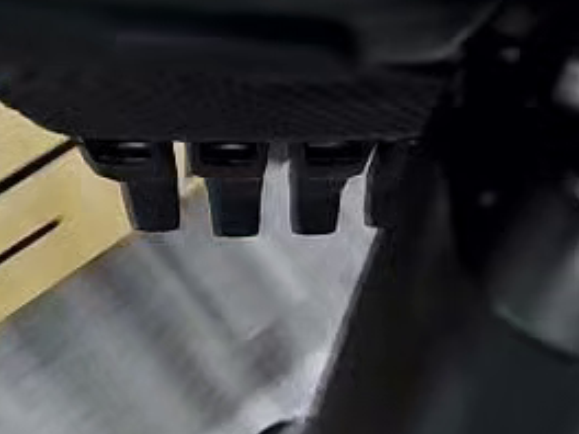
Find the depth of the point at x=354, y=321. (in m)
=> 0.069 meters.
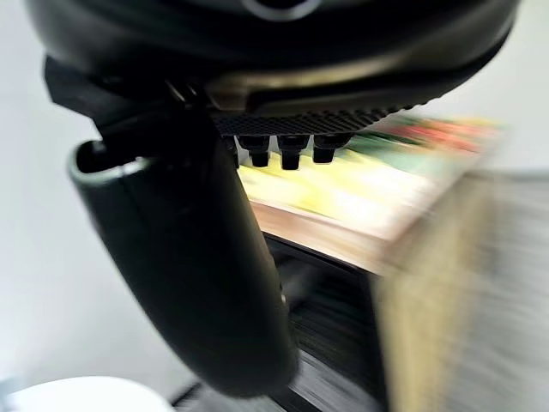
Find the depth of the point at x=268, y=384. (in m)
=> 0.091 meters.
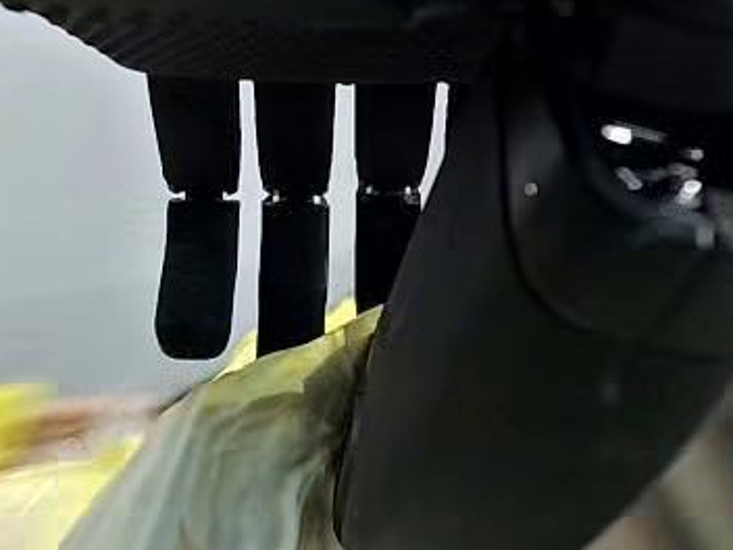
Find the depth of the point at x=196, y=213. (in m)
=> 0.153 meters.
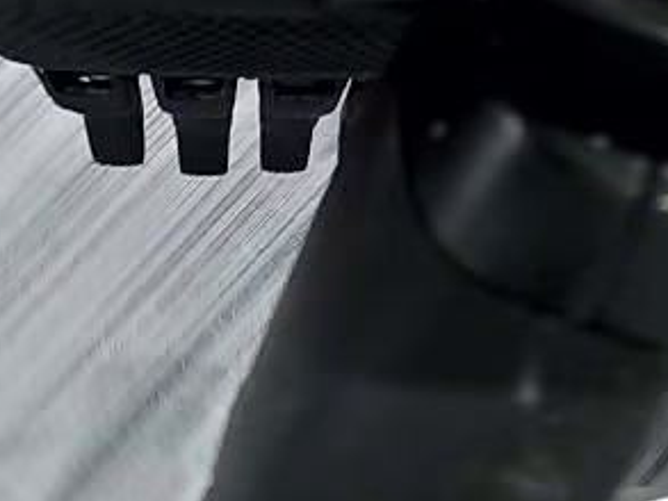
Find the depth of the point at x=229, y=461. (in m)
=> 0.070 meters.
